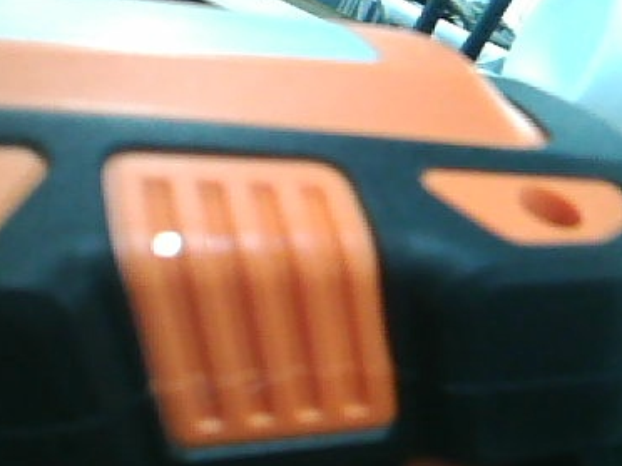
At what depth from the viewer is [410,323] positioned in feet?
0.20

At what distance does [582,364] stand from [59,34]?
5.2 cm

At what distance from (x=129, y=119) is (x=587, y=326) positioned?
0.04 meters

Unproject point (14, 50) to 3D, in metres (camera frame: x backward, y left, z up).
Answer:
(-0.069, 0.025, 0.015)

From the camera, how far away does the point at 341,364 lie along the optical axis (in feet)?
0.22

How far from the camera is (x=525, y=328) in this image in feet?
0.20

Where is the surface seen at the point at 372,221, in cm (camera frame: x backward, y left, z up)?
(-6.0, -0.4, 0.1)

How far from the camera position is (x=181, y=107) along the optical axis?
0.213ft

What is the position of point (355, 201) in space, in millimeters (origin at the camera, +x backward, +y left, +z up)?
(-61, -3, 2)

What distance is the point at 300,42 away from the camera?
8.1 centimetres

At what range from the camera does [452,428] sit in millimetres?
62

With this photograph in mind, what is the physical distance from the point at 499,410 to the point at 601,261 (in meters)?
0.01

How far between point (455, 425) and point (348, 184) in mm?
20

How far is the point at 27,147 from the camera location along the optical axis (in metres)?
0.06

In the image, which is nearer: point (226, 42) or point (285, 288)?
point (285, 288)

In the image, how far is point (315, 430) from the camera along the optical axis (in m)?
0.06

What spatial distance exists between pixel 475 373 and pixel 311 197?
18mm

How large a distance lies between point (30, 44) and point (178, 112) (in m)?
0.02

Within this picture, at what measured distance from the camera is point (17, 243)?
0.173 ft
